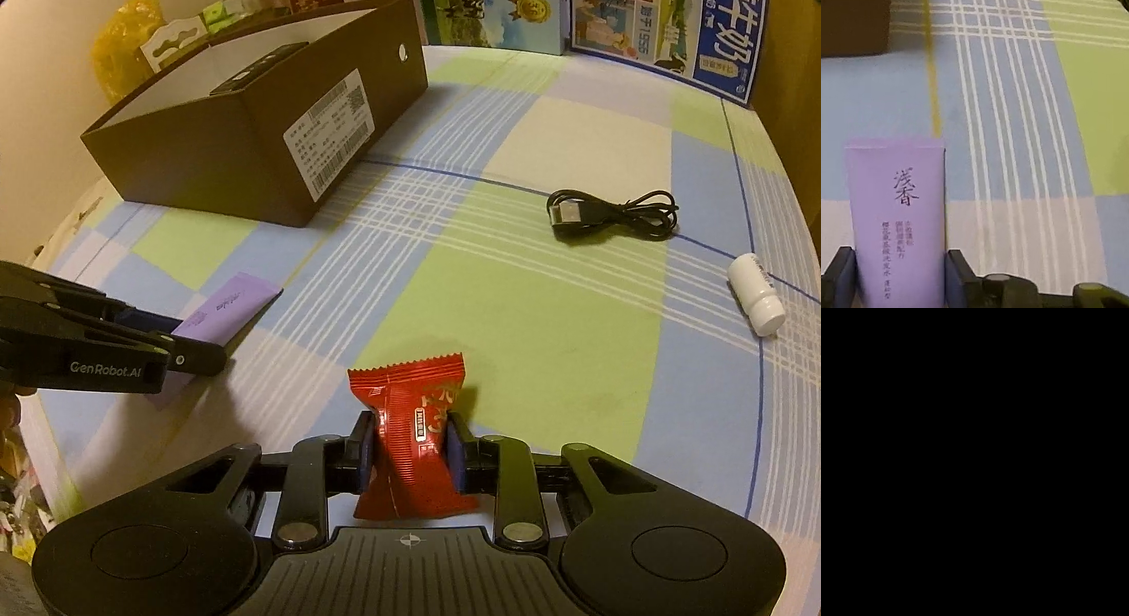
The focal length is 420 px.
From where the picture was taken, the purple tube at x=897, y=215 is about 5 inches away.
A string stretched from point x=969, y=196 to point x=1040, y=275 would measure 2 inches.
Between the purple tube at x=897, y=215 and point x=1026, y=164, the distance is 3 inches.
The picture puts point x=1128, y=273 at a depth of 8 inches.
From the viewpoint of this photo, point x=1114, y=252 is 8 inches away.
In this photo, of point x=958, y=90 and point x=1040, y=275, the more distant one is point x=958, y=90.
